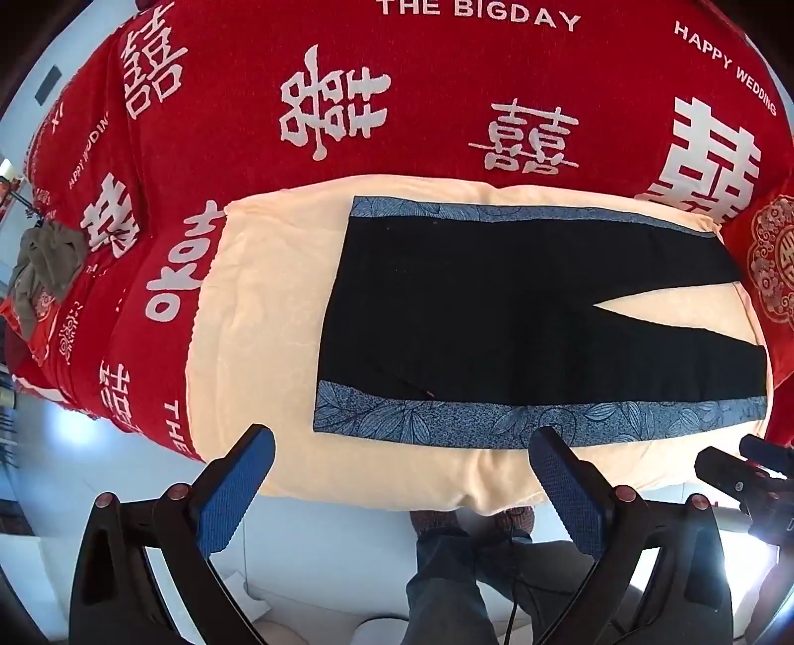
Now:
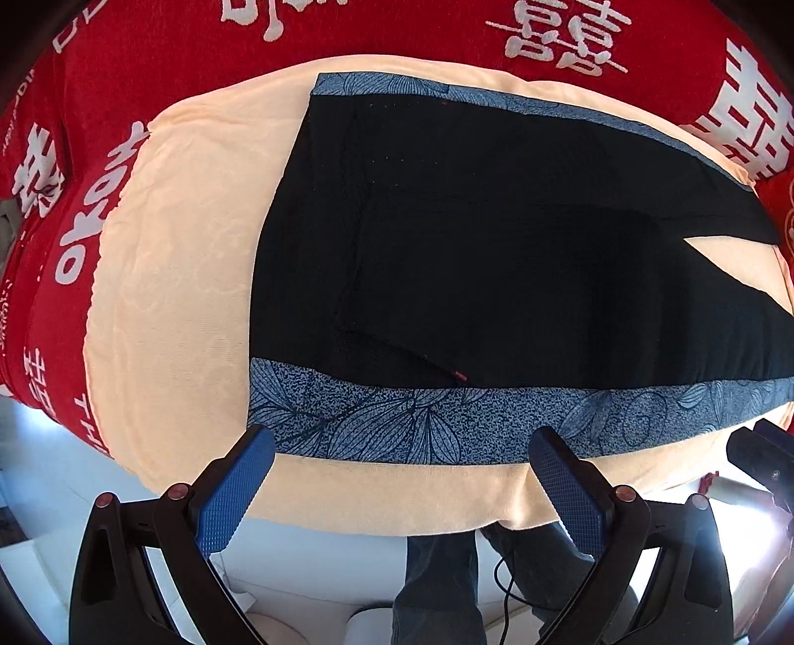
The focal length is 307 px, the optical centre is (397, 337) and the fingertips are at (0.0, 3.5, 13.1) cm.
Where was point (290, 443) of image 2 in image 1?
[337, 426]
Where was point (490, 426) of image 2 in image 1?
[446, 422]
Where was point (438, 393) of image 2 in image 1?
[417, 402]
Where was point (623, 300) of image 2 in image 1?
[536, 349]
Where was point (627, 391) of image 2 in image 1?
[538, 407]
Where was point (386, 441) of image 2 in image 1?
[389, 426]
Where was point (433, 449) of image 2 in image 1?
[414, 433]
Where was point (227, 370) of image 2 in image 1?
[301, 389]
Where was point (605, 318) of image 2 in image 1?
[522, 361]
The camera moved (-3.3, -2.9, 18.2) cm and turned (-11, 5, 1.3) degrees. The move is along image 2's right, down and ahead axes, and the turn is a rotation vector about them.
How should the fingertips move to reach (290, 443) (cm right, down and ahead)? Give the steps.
Match in image 1: (337, 426)
Lens distortion: small
With the camera's turn undone = (337, 426) rotated by (11, -5, -1.3) degrees = (313, 367)
Shift in y = 367 − 443 = -76 px
Pixels from centre = 367 − 337 = 30 px
Depth = (focal length × move down − pixels from centre × move ahead) ÷ shift = (307 × (-2.9) − 30 × 18.2) ÷ (-76) = (-890.3 − 546) ÷ (-76) = -1436.3 ÷ (-76) = 18.9 cm
Right of the camera ≈ -7.2 cm
Down from the camera ≈ 7.1 cm
Offset = (right, down, depth) − fingertips = (-7.2, 7.1, 18.9) − (0.0, 3.5, 13.1) = (-7.2, 3.6, 5.8) cm
Is that point where the fingertips would close? no
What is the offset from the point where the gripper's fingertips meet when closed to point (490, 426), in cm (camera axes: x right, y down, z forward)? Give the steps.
Match in image 1: (446, 422)
Lens distortion: small
With the camera's turn undone = (446, 422) rotated by (11, -5, -1.3) degrees = (419, 360)
Shift in x = 419 − 490 = -71 px
Pixels from centre = 419 − 397 = 22 px
Depth = (focal length × move right − pixels from centre × move ahead) ÷ shift = (307 × (-3.3) − 22 × 18.2) ÷ (-71) = (-1013.1 − 400.4) ÷ (-71) = -1413.5 ÷ (-71) = 19.9 cm
Right of the camera ≈ 6.5 cm
Down from the camera ≈ 6.2 cm
Offset = (right, down, depth) − fingertips = (6.5, 6.2, 19.9) − (0.0, 3.5, 13.1) = (6.5, 2.7, 6.8) cm
Is that point where the fingertips would close? no
